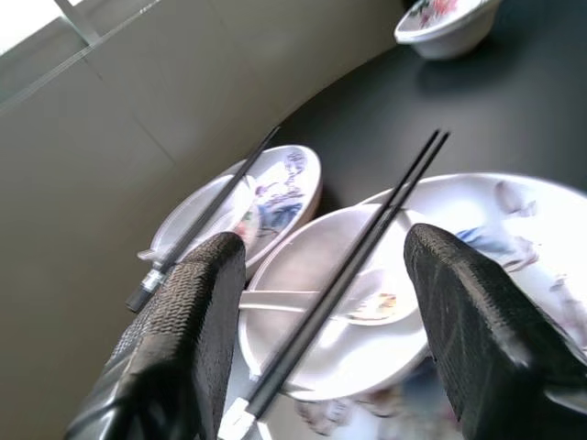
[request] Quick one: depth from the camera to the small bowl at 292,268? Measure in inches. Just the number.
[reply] 10.7
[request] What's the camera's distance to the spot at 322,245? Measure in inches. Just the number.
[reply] 10.9
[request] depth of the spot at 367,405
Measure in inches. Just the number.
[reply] 8.0
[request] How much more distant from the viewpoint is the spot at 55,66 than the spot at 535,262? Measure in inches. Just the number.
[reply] 13.1
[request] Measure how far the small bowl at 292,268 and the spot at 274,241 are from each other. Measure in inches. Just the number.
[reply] 2.1
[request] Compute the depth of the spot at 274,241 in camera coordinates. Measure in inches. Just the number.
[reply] 12.6
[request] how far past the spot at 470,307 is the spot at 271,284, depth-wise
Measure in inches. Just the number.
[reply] 7.8
